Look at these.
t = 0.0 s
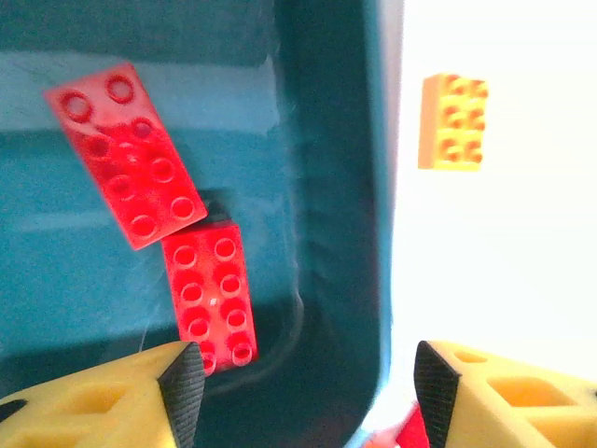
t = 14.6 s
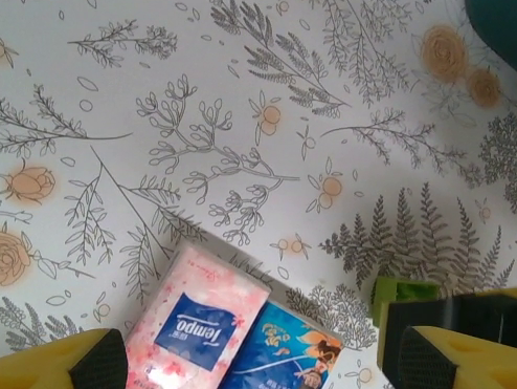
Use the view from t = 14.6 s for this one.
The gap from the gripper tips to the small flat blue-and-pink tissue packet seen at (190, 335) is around 113 millimeters.
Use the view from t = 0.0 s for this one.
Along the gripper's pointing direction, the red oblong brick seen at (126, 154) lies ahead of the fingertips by 64 millimeters.
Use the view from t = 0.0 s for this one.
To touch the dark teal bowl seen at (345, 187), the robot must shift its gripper 15 millimeters right, 24 millimeters up and 62 millimeters forward.
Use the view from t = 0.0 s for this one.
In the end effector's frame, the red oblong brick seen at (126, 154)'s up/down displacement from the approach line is 36 millimeters up.
